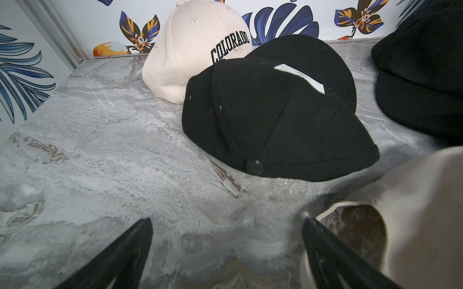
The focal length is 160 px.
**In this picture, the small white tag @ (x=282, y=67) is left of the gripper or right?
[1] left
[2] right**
[2]

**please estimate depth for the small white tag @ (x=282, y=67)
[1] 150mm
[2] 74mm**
[1]

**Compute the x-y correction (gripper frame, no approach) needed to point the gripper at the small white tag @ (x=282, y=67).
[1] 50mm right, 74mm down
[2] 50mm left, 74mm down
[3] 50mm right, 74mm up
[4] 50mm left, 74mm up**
[3]

